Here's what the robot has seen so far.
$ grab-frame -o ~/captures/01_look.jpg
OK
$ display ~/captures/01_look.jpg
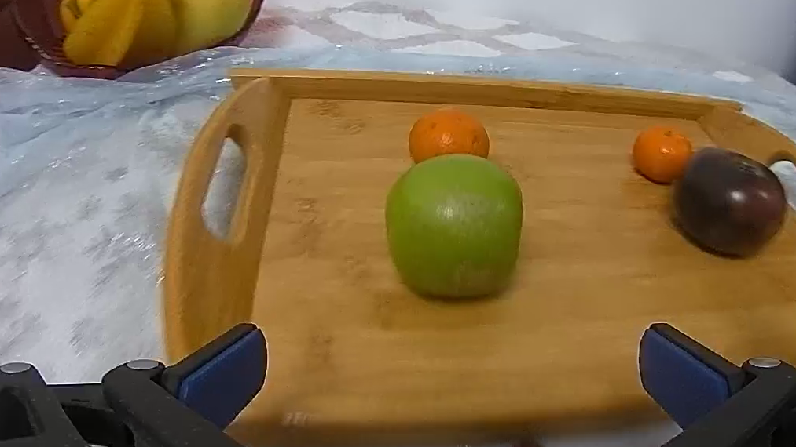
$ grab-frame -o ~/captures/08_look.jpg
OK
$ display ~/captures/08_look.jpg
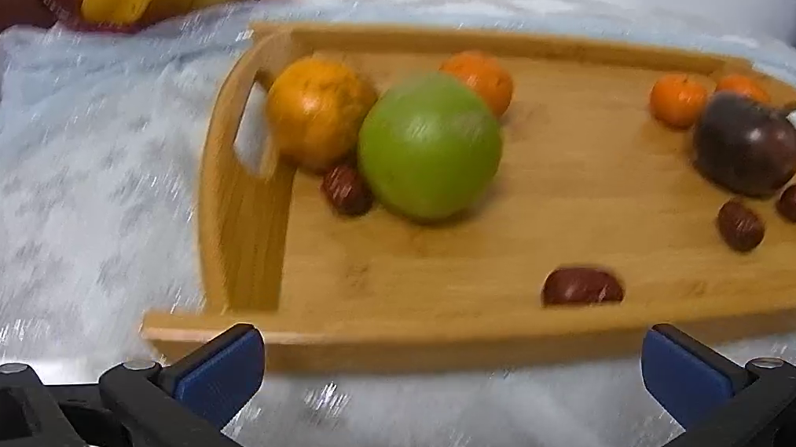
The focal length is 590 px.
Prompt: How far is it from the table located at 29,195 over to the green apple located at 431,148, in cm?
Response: approx 22.2 cm

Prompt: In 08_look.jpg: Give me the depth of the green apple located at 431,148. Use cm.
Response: 22.1 cm, roughly.

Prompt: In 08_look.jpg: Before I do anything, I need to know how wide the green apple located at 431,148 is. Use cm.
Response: Roughly 5.6 cm.

